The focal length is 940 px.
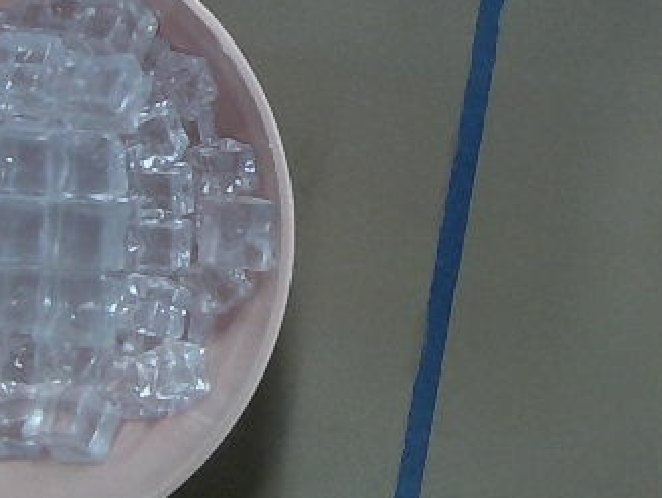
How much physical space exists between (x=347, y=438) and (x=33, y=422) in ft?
0.40

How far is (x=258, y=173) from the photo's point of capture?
332 mm

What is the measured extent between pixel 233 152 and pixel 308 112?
5.1 centimetres

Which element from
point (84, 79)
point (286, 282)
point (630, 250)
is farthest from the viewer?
point (630, 250)

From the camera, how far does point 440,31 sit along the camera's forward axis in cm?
37.3

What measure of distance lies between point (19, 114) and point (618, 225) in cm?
23.2

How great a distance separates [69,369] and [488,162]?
17.6cm

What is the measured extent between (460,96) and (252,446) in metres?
0.17

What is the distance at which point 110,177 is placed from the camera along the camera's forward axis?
13.03 inches

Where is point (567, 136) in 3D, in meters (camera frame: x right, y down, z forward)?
(0.096, -0.045, 0.373)

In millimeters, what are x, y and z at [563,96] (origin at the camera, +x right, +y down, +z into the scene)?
(95, -62, 371)

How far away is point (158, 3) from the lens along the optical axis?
31.0cm

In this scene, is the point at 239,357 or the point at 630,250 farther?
the point at 630,250

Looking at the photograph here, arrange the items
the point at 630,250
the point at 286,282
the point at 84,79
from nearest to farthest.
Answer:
the point at 286,282 < the point at 84,79 < the point at 630,250

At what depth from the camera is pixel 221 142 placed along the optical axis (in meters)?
0.34

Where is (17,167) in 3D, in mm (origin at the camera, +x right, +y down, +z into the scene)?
(-108, -29, 332)

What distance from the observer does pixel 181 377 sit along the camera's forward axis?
0.34 m

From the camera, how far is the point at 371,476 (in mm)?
391

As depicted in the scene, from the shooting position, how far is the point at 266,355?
294mm

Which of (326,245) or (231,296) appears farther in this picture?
(326,245)

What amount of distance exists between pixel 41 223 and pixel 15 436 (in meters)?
0.08

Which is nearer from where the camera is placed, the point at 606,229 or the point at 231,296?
the point at 231,296

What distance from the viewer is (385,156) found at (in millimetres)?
379
